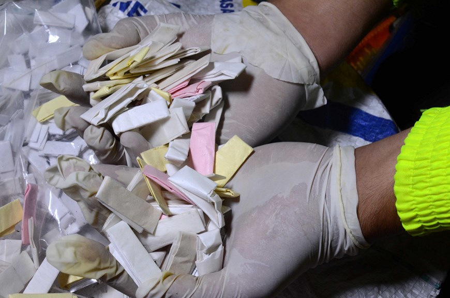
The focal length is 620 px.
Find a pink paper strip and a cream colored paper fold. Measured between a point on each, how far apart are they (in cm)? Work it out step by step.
Pink paper strip: at (28, 210), depth ≈ 47.1 cm
Cream colored paper fold: at (128, 205), depth ≈ 41.4 cm
Offset in the image plane ≈ 8.5 cm
Depth offset = 47.1 − 41.4 = 5.7 cm
Straight-line distance = √(offset in the image plane² + depth offset²) = √(8.5² + 5.7²) = 10.2 cm
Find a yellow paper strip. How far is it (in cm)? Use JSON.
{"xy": [154, 190], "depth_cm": 43.0}
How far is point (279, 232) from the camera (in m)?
0.41
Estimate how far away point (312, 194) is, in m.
0.42
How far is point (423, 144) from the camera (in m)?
0.38
